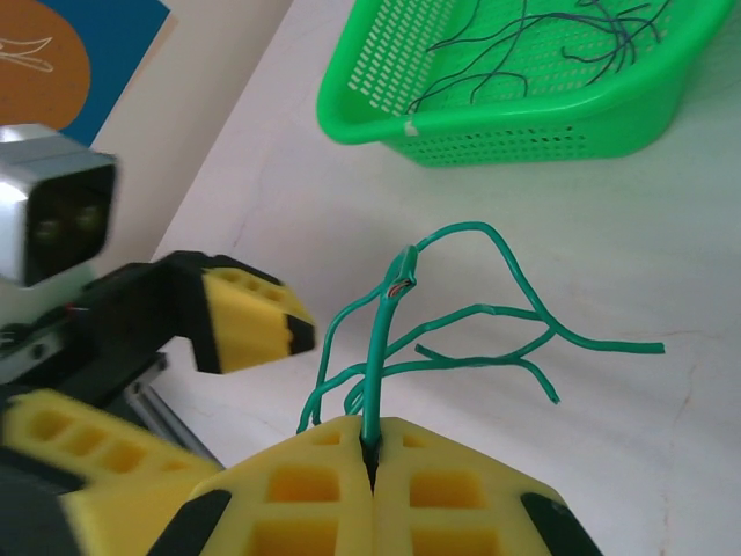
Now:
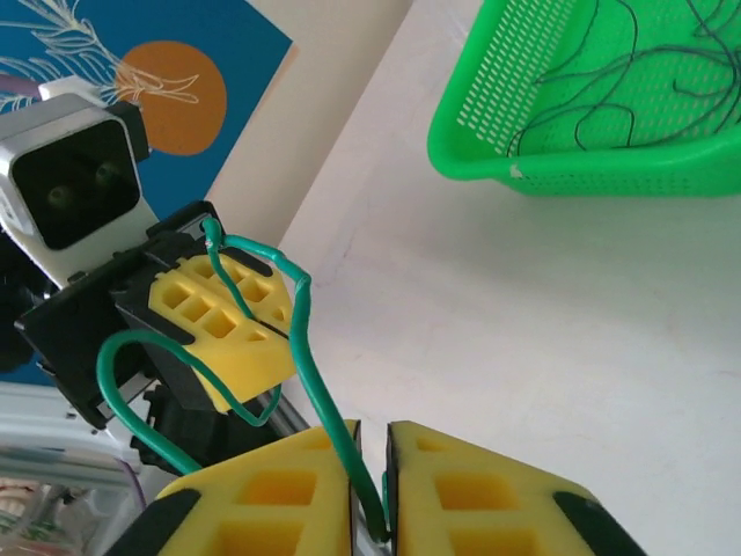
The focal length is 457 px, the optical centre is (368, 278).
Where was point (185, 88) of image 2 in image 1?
[35, 52]
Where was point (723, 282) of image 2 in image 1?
[620, 242]
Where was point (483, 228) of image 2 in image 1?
[381, 205]
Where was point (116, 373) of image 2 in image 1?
moved
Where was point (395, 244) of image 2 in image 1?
[289, 228]
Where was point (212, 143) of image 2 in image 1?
[74, 120]
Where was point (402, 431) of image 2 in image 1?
on the gripper
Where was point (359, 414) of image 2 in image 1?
[253, 417]
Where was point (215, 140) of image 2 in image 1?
[79, 118]
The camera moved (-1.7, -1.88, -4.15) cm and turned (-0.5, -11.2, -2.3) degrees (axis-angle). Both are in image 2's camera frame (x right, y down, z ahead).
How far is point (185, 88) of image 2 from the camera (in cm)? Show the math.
Match in image 1: (35, 52)
Lens distortion: small
Without the rotation = (35, 52) rotated by (0.5, 11.2, 2.3) degrees = (163, 62)
Shift in y = 62 - 88 = -26 px
Pixels from centre = 62 - 278 = -216 px
Depth = (focal length * move down - pixels from centre * move ahead) / shift = (457 * (-1.88) - (-216) * (-4.15)) / (-26) = (-859.16 - 896.4) / (-26) = -1755.56 / (-26) = 67.5 cm
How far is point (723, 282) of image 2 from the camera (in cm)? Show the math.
Match in image 1: (620, 242)
Lens distortion: small
Without the rotation = (620, 242) rotated by (0.5, 11.2, 2.3) degrees = (754, 246)
Shift in y = 246 - 282 = -36 px
Pixels from centre = 246 - 278 = -32 px
Depth = (focal length * move down - pixels from centre * move ahead) / shift = (457 * (-1.88) - (-32) * (-4.15)) / (-36) = (-859.16 - 132.8) / (-36) = -991.96 / (-36) = 27.6 cm
